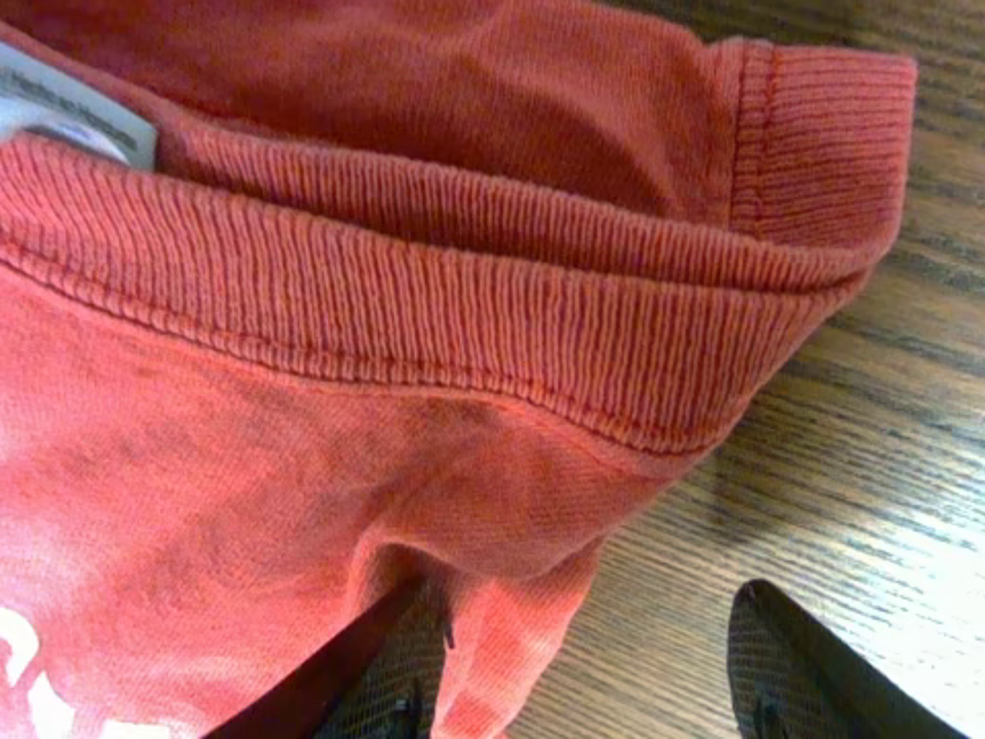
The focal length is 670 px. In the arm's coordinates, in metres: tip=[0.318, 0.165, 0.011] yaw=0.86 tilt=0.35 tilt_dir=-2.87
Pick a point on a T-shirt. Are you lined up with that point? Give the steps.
T-shirt: at (341, 356)
Spot straight below the gripper: (623, 538)
Offset right in the picture ~ -0.035 m
Offset up in the picture ~ 0.036 m
Picture right, in the arm's axes = (cos(yaw), sin(yaw)) = (cos(0.86), sin(0.86)) = (0.652, 0.758)
Picture up, in the arm's axes = (-sin(yaw), cos(yaw)) = (-0.758, 0.652)
Move = offset right * picture right + offset up * picture up = -0.035 * (0.652, 0.758) + 0.036 * (-0.758, 0.652) = (-0.050, -0.003) m
Goal = tip + move = (0.318, 0.165) + (-0.050, -0.003) = (0.268, 0.162) m
Length of the move = sqrt((-0.050)**2 + (-0.003)**2) = 0.050 m
Lined up (within 0.02 m)? 0.050 >= 0.02, so no
